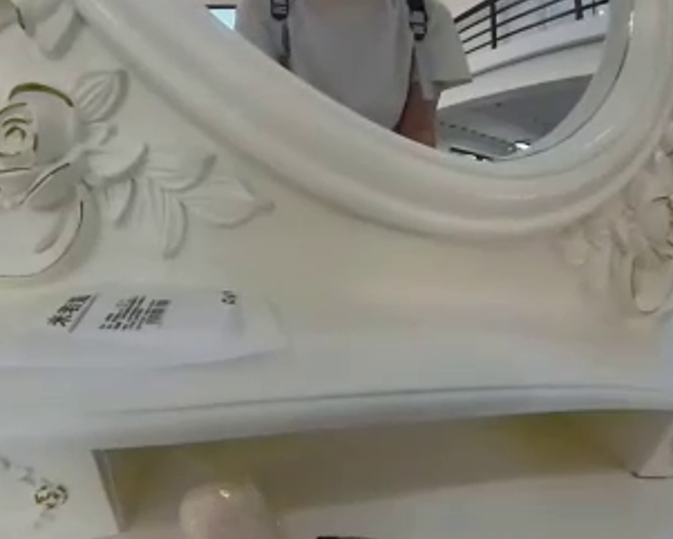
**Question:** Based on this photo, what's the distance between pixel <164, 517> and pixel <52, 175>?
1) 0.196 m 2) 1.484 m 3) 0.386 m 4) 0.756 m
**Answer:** 1

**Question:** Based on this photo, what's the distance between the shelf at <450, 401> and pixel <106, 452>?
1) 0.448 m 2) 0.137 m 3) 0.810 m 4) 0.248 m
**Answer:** 2

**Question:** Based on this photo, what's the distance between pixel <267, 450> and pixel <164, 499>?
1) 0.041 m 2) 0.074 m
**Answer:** 2

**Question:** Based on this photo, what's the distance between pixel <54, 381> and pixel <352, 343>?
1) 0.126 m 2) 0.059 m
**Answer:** 1

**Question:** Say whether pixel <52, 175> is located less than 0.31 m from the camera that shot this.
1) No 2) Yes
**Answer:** 2

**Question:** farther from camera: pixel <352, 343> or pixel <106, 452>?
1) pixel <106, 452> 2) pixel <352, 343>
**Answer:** 2

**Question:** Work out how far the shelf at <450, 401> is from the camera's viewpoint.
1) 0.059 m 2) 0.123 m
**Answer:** 2

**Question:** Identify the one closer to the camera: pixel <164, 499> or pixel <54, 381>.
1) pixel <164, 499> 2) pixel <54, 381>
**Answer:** 2

